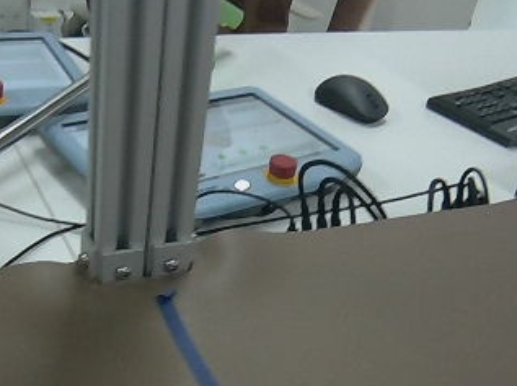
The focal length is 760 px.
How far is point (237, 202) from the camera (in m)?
0.725
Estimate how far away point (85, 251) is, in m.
0.467
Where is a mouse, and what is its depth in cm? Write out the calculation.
Position in the image: (348, 95)
Edges: (322, 83), (387, 112)
Size in pixels = sqrt((387 - 322)**2 + (112 - 83)**2) = 71 px
Physical size ~ 9.4 cm
Distance = focal length * physical size / size in pixels = 760 * 9.4 / 71 = 100.6 cm
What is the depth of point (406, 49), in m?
1.244
